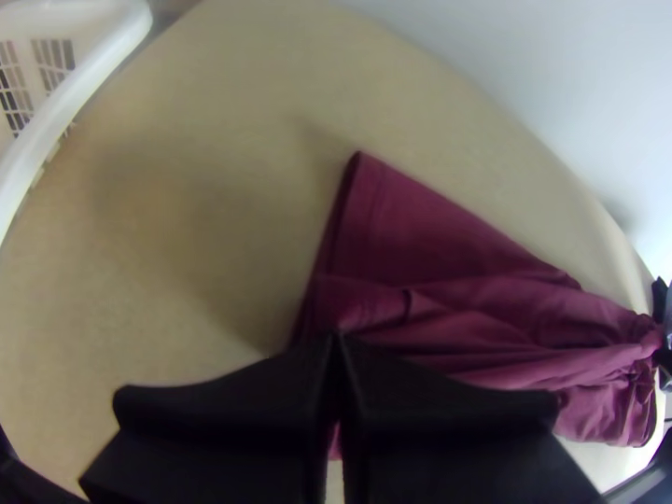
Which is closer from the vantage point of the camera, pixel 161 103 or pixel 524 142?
pixel 161 103

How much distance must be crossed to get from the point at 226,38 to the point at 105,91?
0.105 m

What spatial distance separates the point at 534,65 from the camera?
1.202 ft

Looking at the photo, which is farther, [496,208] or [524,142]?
[524,142]

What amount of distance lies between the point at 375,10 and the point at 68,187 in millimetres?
439

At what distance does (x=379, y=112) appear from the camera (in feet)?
0.775

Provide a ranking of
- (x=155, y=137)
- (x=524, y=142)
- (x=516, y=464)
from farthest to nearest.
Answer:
1. (x=524, y=142)
2. (x=155, y=137)
3. (x=516, y=464)

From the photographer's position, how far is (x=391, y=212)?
0.649 ft

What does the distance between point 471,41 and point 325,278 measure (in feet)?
1.424

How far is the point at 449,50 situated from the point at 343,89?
0.293m

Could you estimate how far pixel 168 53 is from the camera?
0.585ft

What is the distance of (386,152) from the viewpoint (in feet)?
0.731

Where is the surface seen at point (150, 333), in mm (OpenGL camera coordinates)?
(-84, -37, -126)

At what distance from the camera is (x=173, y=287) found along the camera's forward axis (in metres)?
0.137

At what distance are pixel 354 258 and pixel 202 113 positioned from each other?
0.129m

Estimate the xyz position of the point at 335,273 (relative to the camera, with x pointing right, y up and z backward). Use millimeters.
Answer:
(0, -11, -172)

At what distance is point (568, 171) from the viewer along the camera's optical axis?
0.394 m

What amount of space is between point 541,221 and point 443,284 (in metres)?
0.194

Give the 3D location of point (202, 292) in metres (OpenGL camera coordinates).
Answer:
(-0.063, -0.019, -0.142)

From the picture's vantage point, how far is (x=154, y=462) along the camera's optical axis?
0.035 m

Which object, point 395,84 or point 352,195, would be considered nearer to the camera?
point 352,195

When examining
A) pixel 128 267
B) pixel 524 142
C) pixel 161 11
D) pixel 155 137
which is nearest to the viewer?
pixel 128 267

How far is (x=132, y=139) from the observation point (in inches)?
5.91
